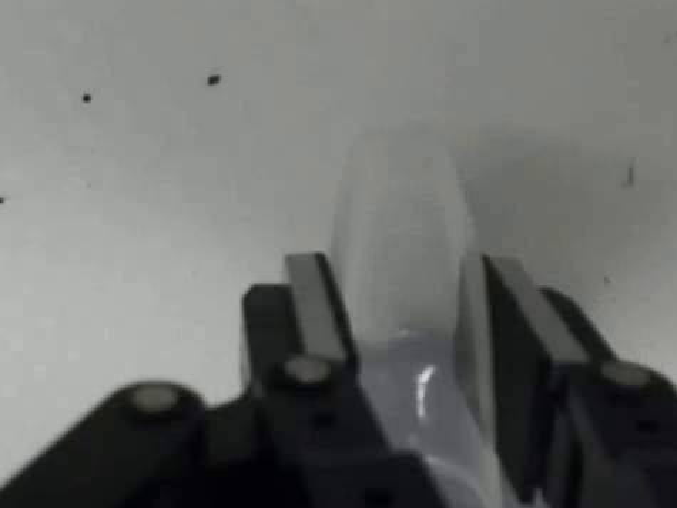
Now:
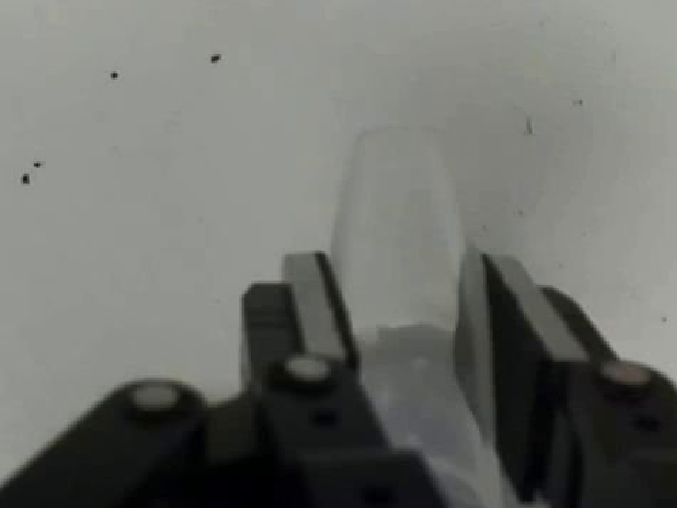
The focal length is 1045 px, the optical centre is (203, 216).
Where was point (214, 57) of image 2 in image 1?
[212, 78]
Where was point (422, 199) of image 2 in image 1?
moved
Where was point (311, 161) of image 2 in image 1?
[337, 209]
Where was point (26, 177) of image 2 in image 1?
out of view
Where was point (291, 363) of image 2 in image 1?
on the gripper
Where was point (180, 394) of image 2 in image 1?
on the gripper
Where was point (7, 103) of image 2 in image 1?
out of view
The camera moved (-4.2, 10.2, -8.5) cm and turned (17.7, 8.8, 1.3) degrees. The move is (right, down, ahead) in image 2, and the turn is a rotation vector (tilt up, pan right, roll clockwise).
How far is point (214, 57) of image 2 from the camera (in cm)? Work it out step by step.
In image 1: (212, 78)
Lens distortion: small
Without the rotation = (212, 78) rotated by (-17.7, -8.8, -1.3) degrees = (49, 406)
Parallax in y = 406 - 57 = 349 px
Pixels from centre = 406 - 216 = 190 px
Depth = (focal length * move down - pixels from centre * move ahead) / parallax = (1045 * 10.2 - 190 * (-8.5)) / 349 = (10659 - (-1615)) / 349 = 12274 / 349 = 35.2 cm
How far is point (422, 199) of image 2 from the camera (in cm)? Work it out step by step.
In image 1: it moved, so can't triangulate
Estimated depth: about 18.4 cm
